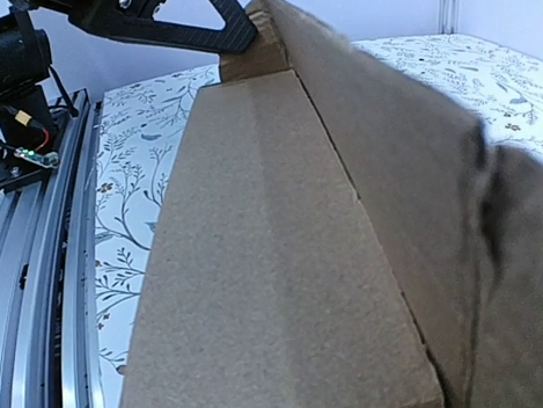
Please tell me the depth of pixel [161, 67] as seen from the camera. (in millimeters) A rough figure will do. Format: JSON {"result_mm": 597}
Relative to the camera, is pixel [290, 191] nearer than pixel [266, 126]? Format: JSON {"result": true}
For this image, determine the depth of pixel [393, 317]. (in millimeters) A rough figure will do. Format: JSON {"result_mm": 59}
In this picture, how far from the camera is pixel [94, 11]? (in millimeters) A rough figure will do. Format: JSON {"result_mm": 154}
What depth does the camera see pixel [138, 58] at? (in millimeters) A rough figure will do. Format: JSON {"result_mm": 578}
